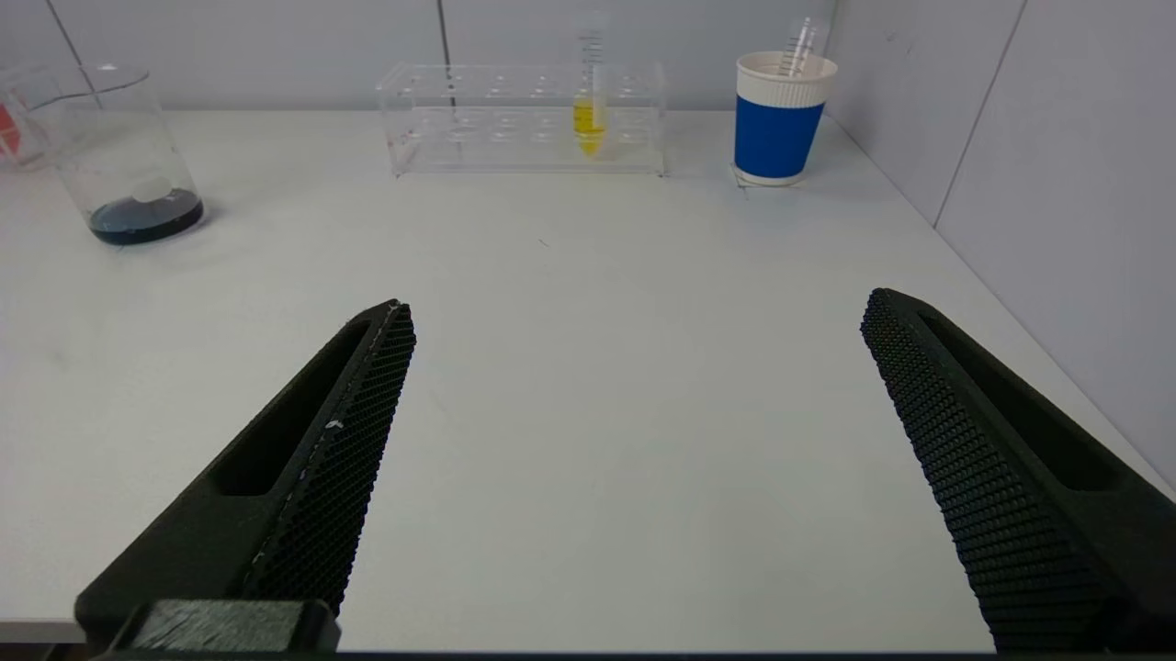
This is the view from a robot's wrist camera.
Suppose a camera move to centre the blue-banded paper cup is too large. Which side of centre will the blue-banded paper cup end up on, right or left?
Left.

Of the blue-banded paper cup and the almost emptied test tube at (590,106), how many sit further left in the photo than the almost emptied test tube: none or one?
None.

